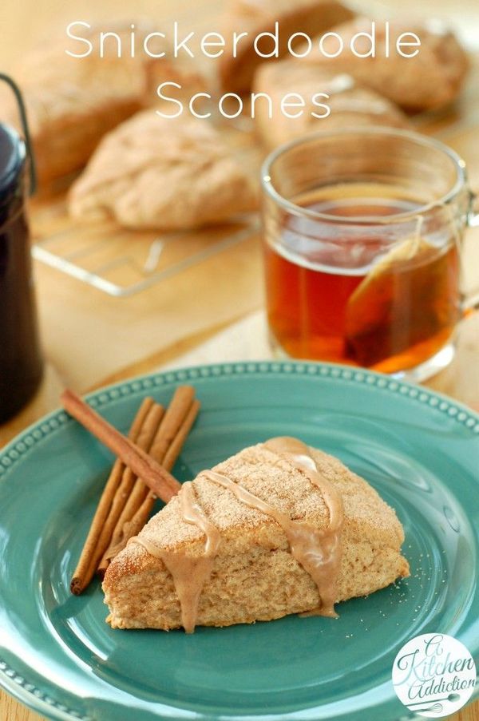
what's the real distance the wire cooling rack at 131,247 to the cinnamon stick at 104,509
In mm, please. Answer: 242
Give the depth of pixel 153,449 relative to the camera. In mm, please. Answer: 582
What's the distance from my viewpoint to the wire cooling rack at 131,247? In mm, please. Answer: 767
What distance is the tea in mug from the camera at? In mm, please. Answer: 608
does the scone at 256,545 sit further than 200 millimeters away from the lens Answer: Yes
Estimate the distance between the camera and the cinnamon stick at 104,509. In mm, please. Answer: 551
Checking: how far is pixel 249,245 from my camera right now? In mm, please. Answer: 769
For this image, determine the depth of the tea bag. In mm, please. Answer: 615
